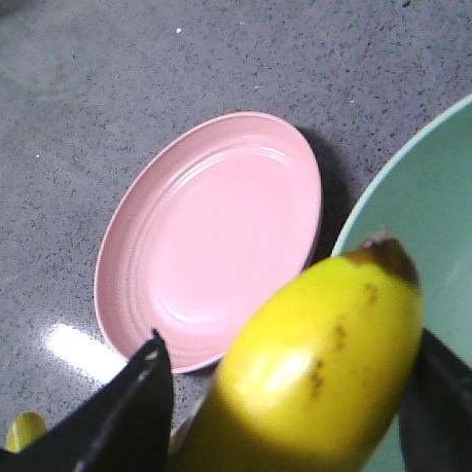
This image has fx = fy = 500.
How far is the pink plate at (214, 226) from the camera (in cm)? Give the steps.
Physical size ≈ 19.7 cm
Opposite edges: (108, 342), (300, 136)
Size in pixels = √((300 - 108)² + (342 - 136)²) = 282 px
Distance = focal length · physical size / size in pixels = 500 · 19.7 / 282 = 34.9 cm
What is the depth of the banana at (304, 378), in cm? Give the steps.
Physical size ≈ 3.2 cm
Opposite edges: (234, 340), (388, 425)
Size in pixels = √((388 - 234)² + (425 - 340)²) = 176 px
Distance = focal length · physical size / size in pixels = 500 · 3.2 / 176 = 9.1 cm
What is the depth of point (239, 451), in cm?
8.8
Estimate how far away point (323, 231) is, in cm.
32.2
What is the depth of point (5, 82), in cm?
79.0
